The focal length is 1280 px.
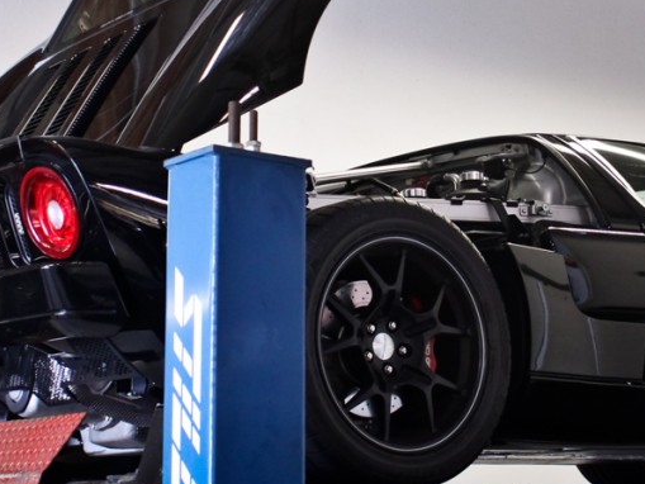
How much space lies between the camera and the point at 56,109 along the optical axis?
2822 millimetres

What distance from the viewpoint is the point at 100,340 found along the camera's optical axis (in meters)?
2.32

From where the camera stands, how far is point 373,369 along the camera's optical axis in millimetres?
2319

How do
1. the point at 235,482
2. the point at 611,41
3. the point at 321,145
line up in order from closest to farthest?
the point at 235,482 → the point at 321,145 → the point at 611,41

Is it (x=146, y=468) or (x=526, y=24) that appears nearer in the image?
(x=146, y=468)

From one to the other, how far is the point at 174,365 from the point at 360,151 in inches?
177

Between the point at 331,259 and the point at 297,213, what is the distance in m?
0.37

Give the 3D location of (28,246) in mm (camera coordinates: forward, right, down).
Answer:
(2294, -509, 6)

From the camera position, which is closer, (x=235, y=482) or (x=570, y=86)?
(x=235, y=482)

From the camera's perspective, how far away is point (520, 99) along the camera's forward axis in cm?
681

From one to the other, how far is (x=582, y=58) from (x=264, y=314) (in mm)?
5653

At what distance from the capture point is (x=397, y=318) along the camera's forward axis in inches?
92.6

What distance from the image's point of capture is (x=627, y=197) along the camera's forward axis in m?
2.91

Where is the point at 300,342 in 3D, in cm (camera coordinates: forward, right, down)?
(179, -3, 14)

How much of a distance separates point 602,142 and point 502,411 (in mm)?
1020

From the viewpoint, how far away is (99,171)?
2.19m

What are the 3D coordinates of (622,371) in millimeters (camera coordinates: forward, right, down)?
(2744, 649, 282)

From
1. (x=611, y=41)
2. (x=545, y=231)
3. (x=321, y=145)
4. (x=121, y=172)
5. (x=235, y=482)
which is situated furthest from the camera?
(x=611, y=41)

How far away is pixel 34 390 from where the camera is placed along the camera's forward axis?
2614mm

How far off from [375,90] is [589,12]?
162 cm

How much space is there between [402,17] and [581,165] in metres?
3.58

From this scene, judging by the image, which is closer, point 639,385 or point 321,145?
point 639,385

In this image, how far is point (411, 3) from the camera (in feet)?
21.3
